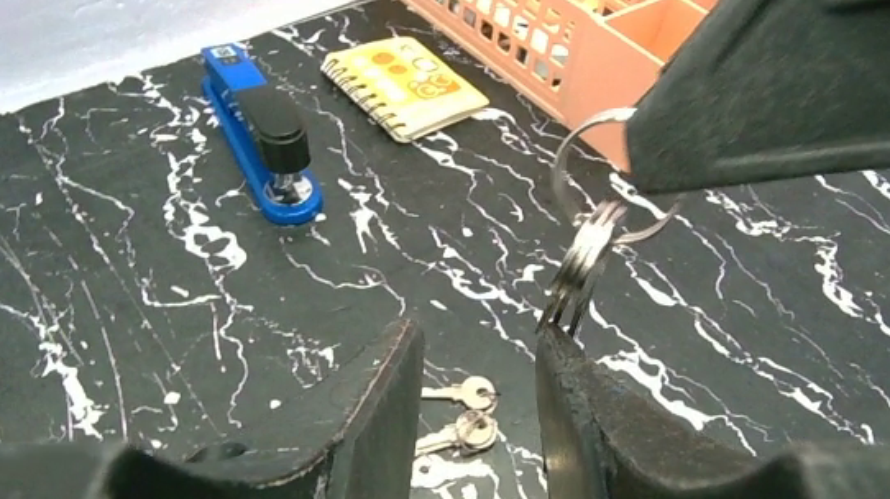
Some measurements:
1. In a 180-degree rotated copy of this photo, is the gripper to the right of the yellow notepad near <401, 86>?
no
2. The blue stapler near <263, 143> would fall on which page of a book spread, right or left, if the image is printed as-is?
left
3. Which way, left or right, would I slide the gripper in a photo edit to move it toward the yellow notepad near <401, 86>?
left
